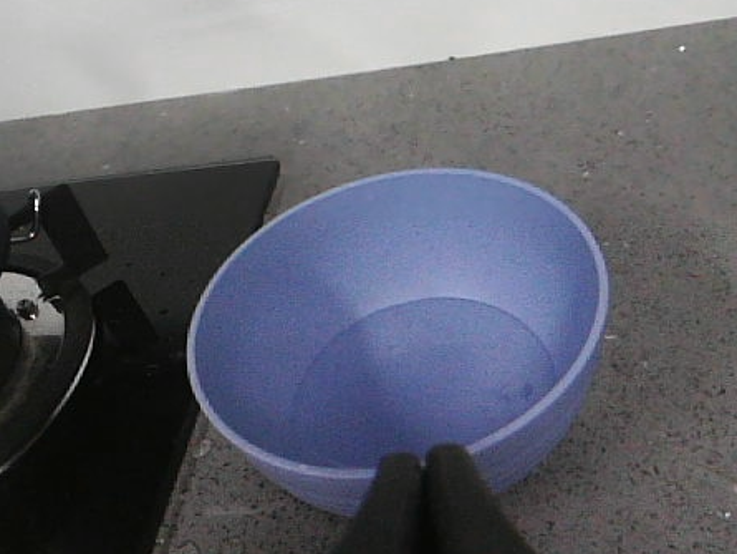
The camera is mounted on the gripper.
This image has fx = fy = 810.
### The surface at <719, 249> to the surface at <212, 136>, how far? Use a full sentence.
The distance from the surface at <719, 249> to the surface at <212, 136> is 327mm.

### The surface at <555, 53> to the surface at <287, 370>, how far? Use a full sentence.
The distance from the surface at <555, 53> to the surface at <287, 370> is 306mm.

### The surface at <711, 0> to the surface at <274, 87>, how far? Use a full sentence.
The distance from the surface at <711, 0> to the surface at <274, 87> is 297mm.

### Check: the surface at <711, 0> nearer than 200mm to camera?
no

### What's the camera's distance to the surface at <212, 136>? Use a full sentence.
Seen from the camera, the surface at <212, 136> lies at a depth of 541mm.

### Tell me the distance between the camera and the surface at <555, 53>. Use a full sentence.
Along the camera's viewing axis, the surface at <555, 53> is 519mm out.

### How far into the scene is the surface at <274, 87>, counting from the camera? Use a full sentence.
As far as I can tell, the surface at <274, 87> is 572mm from the camera.

